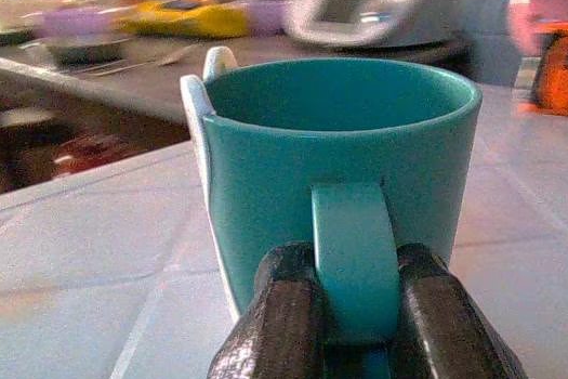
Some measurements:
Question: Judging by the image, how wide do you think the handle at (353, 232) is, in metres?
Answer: 0.014 m

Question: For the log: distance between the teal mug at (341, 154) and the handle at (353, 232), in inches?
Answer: 0.7 in

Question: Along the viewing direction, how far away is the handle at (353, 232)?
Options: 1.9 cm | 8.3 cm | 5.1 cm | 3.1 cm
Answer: 8.3 cm

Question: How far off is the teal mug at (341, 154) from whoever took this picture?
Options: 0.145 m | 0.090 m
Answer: 0.090 m

